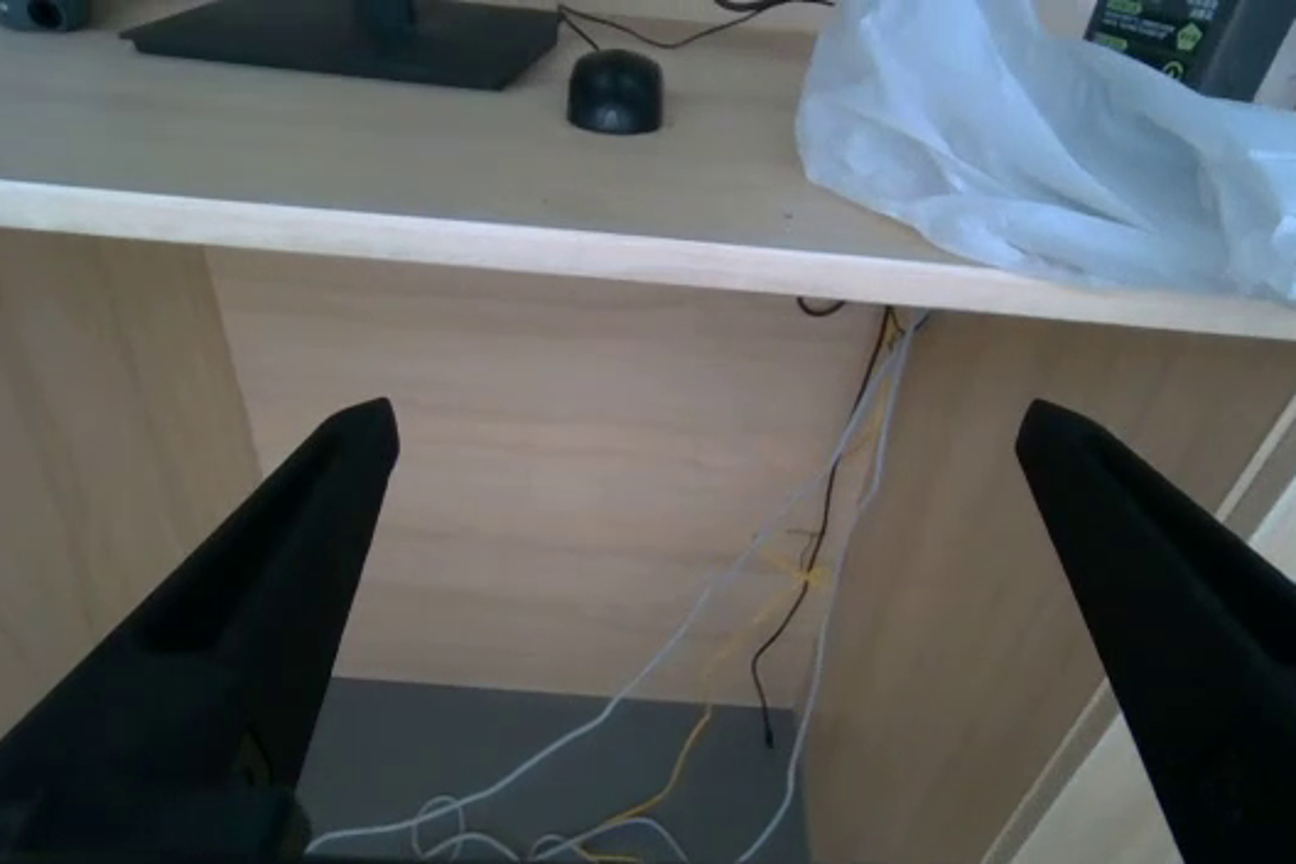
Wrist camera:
Compared to the mouse, does the bag located at x=1049, y=170 lie to the left or the right in this wrist-camera image? Right.
So the gripper opens to 0.02 m. Is the mouse narrow enough for it? True or false? False.
